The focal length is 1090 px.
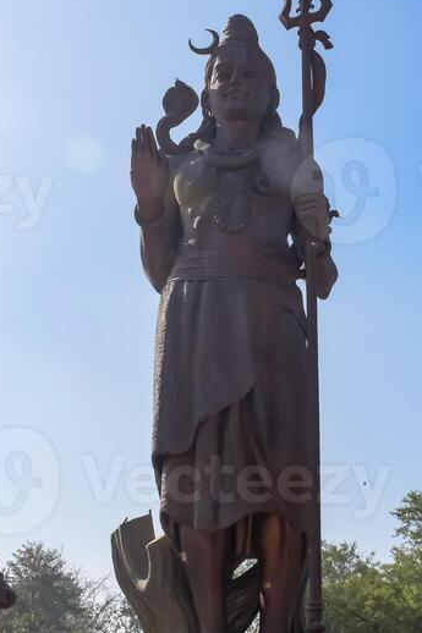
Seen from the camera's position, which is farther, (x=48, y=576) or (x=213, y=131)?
(x=48, y=576)

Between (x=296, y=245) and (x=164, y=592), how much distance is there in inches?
110

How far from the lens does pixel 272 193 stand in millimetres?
8415

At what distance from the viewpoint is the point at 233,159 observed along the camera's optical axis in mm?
8480

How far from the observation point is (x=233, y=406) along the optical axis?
793cm

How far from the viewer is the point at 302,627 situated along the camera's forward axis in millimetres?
8172

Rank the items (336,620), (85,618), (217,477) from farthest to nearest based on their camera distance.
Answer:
(85,618) > (336,620) > (217,477)

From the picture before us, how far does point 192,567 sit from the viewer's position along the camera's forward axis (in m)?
7.86

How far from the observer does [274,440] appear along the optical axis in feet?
26.1

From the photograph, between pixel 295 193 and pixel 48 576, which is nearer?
pixel 295 193

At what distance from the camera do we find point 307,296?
7.91 metres

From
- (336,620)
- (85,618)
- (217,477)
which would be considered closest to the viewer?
(217,477)

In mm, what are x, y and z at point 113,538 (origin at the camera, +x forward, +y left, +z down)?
(8572, 748, 1690)

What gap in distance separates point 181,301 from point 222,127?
4.99ft

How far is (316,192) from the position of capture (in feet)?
26.9

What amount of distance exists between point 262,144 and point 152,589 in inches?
137

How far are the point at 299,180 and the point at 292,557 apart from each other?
2.79 metres

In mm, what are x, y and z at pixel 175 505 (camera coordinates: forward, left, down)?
(7869, 248, 1326)

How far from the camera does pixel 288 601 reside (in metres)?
7.96

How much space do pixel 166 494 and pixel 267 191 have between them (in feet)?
7.90

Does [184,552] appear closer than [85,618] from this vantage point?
Yes

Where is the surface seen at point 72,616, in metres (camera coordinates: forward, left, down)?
(30.02, 3.67, 7.95)

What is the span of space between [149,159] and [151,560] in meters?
3.08
